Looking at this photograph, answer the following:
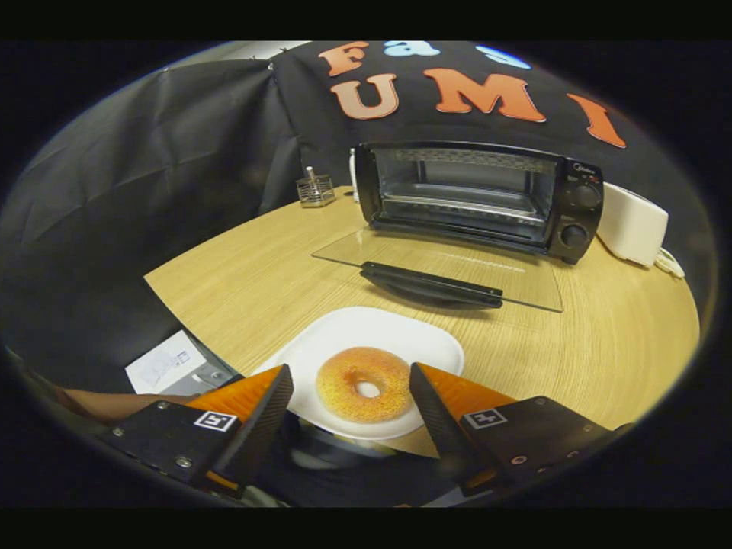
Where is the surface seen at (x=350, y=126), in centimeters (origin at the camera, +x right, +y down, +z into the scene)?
(-5.2, -67.9, 82.5)

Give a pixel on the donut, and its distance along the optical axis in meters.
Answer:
(365, 385), 0.178 meters

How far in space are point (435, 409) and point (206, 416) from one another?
98mm

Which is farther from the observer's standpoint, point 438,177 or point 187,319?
point 438,177

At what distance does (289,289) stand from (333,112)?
0.922m

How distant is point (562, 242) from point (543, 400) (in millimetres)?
285

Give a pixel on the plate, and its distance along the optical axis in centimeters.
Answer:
(383,332), 22.3 centimeters

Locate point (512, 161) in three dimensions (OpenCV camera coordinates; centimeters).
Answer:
(19.6, -17.5, 25.7)

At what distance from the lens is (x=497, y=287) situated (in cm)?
26.7

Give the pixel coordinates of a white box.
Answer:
(631, 223)

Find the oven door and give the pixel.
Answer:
(444, 271)

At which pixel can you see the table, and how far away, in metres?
[223, 305], 0.305 metres

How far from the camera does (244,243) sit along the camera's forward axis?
474mm

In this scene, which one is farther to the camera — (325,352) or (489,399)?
(325,352)

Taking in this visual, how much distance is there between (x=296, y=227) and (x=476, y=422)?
1.654ft

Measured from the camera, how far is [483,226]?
341mm

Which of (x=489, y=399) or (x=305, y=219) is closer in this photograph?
(x=489, y=399)

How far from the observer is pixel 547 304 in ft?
0.746

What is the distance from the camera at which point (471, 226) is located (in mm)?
348

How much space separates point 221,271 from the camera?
15.13 inches

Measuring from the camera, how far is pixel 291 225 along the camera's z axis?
0.520 meters

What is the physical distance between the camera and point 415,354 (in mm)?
200

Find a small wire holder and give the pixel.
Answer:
(315, 188)
